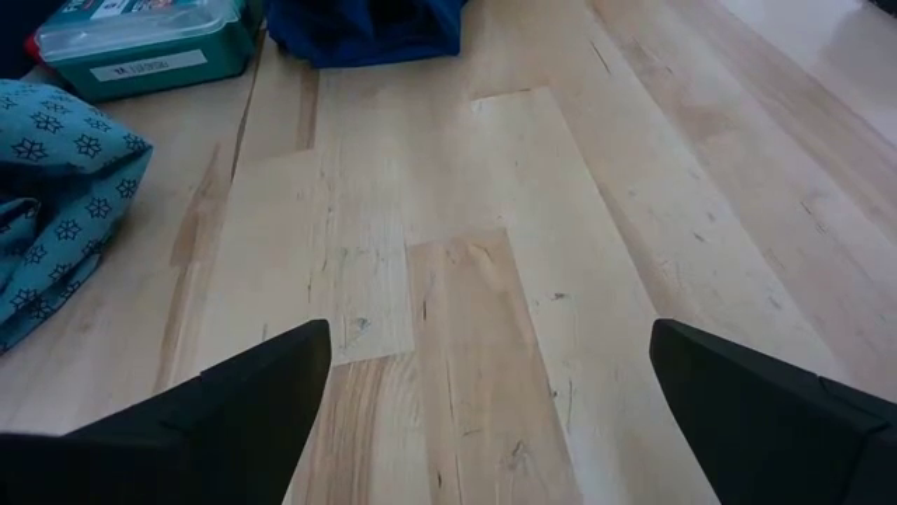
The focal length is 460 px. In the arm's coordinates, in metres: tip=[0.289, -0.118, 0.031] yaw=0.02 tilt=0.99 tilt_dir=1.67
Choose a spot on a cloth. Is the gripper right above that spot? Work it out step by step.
Cloth: pixel (334, 32)
Going straight down, the gripper lands at: (502, 405)
Offset right in the image ≈ -0.088 m
Offset up in the image ≈ 0.227 m
Image right, in the arm's axes = (cos(yaw), sin(yaw)) = (cos(0.02), sin(0.02)) = (1.000, 0.020)
Image up, in the arm's axes = (-sin(yaw), cos(yaw)) = (-0.020, 1.000)
Move = offset right · image right + offset up · image up = -0.088 · (1.000, 0.020) + 0.227 · (-0.020, 1.000) = (-0.093, 0.225) m
New position = tip + move = (0.289, -0.118) + (-0.093, 0.225) = (0.196, 0.107) m
Distance to move = √((-0.093)² + 0.225²) = 0.243 m
Lined up (within 0.02 m)? 0.243 ≥ 0.02, so no
